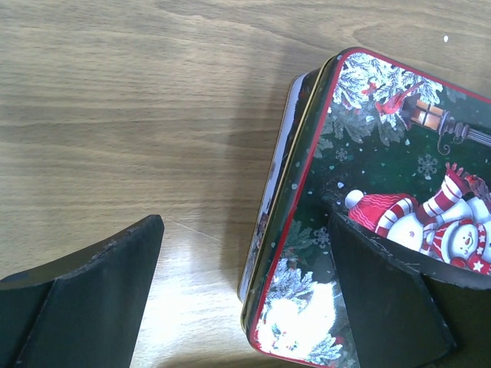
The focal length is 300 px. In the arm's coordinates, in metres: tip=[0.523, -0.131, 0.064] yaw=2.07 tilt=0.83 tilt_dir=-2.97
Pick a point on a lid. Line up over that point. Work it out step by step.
Lid: at (383, 161)
Where the gripper would land: (220, 206)
Offset right in the image: about 0.074 m
Offset up in the image: about 0.029 m
Image right, in the arm's axes = (cos(yaw), sin(yaw)) = (cos(2.07), sin(2.07)) = (-0.479, 0.878)
Image up, in the arm's axes = (-sin(yaw), cos(yaw)) = (-0.878, -0.479)
Move = offset right * image right + offset up * image up = 0.074 * (-0.479, 0.878) + 0.029 * (-0.878, -0.479) = (-0.061, 0.051) m
Goal = tip + move = (0.523, -0.131) + (-0.061, 0.051) = (0.462, -0.080) m
Distance to move = sqrt((-0.061)^2 + 0.051^2) = 0.080 m
Lined up already (within 0.02 m)? 0.080 >= 0.02, so no
